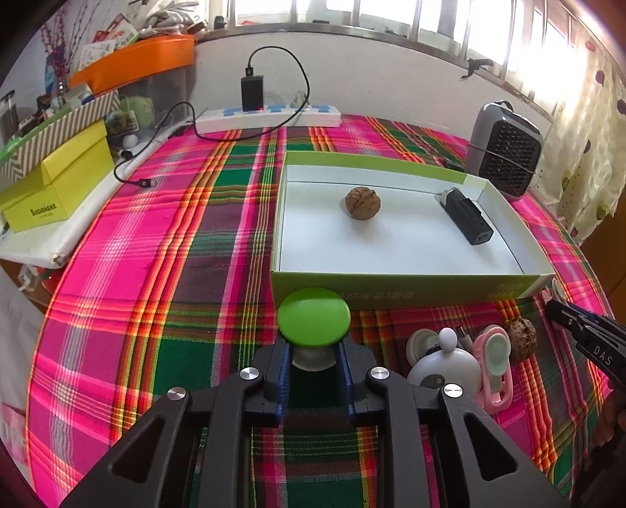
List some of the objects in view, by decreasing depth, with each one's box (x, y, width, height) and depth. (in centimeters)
white power strip: [196, 104, 145, 30], 33.0 cm
black power adapter: [241, 65, 23, 47], 31.4 cm
black charging cable: [113, 45, 198, 143], 28.9 cm
brown walnut: [345, 187, 36, 33], 18.3 cm
green cardboard box lid: [270, 151, 284, 159], 17.7 cm
white round plastic device: [407, 328, 75, 68], 9.6 cm

